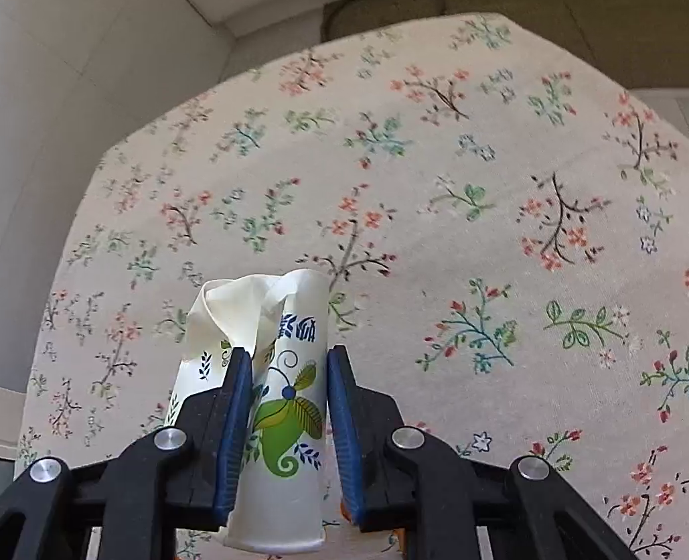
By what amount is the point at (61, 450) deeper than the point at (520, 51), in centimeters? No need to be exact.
4cm

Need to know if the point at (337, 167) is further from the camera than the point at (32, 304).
nope

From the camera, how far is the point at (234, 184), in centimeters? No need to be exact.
28cm

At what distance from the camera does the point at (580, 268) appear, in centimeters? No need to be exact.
18cm

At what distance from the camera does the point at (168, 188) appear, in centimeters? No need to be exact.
32cm

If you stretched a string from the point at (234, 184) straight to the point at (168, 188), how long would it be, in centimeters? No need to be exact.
8cm

